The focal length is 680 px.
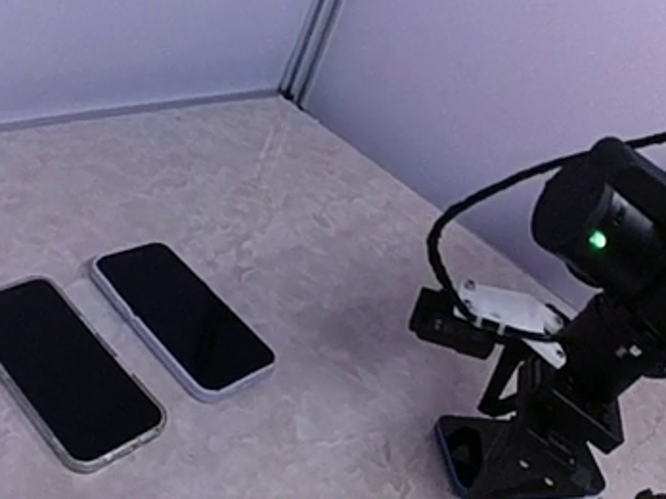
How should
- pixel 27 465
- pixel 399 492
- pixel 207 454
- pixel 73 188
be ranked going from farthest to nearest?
1. pixel 73 188
2. pixel 399 492
3. pixel 207 454
4. pixel 27 465

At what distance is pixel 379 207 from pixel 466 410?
288 millimetres

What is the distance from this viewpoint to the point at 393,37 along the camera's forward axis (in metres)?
0.870

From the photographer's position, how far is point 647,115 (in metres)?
0.692

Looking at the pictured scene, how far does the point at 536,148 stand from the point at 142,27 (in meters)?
0.482

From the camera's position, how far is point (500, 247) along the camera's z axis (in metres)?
0.809

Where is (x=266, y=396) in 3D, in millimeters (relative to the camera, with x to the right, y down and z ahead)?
(-46, 103, 465)

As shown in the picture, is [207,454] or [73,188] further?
[73,188]

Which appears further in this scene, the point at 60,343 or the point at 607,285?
the point at 60,343

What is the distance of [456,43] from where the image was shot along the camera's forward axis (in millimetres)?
818

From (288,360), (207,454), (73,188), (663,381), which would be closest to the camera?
(207,454)

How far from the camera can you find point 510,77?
2.573ft

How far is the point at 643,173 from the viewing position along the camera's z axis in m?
0.319

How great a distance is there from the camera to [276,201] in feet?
2.225

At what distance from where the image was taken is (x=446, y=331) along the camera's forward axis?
40.2 cm

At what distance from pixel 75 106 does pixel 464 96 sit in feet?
1.541

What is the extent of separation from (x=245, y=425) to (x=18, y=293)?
18.0 cm

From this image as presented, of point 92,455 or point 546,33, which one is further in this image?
point 546,33

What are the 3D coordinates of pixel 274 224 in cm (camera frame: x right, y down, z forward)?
(-5.6, -2.4, 64.8)

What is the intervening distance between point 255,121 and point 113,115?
0.176 m

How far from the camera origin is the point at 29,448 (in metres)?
0.357

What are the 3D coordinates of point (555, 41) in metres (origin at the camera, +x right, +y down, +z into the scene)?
(0.261, -0.242, 0.737)

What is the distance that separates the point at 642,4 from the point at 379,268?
0.413m
